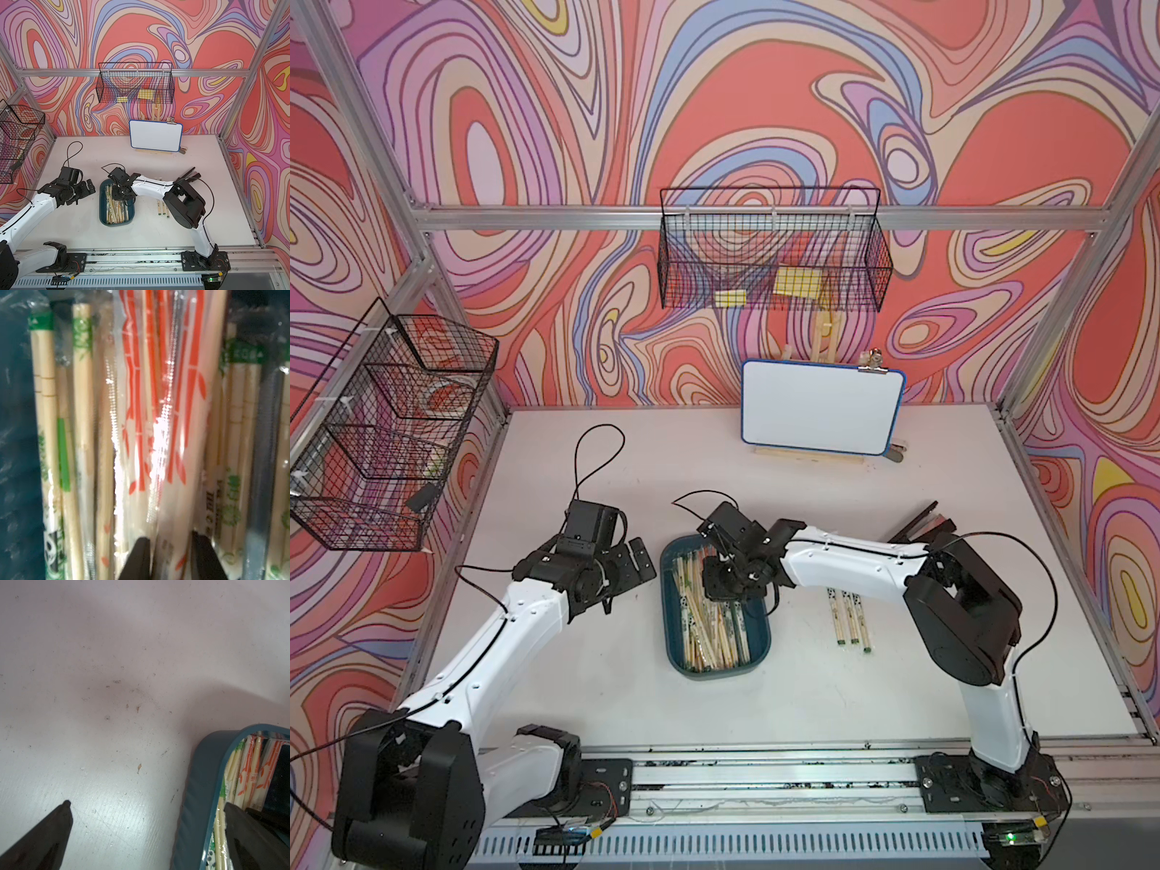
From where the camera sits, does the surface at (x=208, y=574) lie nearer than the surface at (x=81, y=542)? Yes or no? Yes
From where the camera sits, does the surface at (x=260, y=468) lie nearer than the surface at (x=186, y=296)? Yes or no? No
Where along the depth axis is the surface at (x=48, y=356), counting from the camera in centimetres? Seen from the camera, the surface at (x=48, y=356) lies at a depth of 10.0 cm.
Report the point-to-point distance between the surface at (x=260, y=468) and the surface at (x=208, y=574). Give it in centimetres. The vector from the surface at (x=260, y=468) to the surface at (x=208, y=574) has a length of 3.7 cm.
